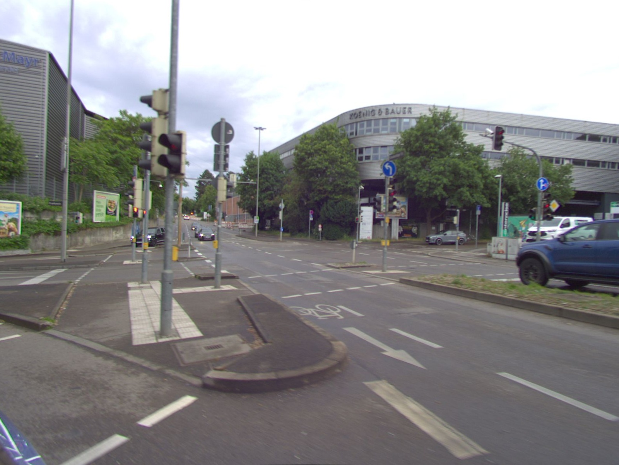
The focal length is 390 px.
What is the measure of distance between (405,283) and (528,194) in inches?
1607

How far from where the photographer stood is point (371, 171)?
51021mm

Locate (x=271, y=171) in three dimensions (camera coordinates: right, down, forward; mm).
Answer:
(-6728, -10526, 68753)

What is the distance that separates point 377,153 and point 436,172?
35.7 feet

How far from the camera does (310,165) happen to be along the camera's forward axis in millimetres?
47982

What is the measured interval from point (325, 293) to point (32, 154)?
118 feet

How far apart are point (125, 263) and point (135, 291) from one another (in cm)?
1220

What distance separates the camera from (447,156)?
138 ft

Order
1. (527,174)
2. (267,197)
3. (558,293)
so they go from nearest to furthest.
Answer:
(558,293) → (527,174) → (267,197)

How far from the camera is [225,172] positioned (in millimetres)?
9857

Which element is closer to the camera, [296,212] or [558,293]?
[558,293]

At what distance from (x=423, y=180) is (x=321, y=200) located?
14496 millimetres

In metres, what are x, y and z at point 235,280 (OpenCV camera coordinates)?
(-2.35, 1.47, 12.17)

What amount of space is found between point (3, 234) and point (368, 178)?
3877cm

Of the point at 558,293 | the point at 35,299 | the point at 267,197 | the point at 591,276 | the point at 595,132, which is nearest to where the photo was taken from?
the point at 558,293

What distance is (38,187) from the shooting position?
34.4 meters

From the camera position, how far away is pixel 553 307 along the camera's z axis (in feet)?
22.8

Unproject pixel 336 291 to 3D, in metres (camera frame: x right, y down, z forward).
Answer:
(0.68, 1.47, 9.91)

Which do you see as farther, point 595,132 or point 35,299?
point 595,132

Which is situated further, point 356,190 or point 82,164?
point 356,190

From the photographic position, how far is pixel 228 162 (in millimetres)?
10074

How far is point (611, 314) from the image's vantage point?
614 centimetres

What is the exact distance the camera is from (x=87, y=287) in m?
11.6
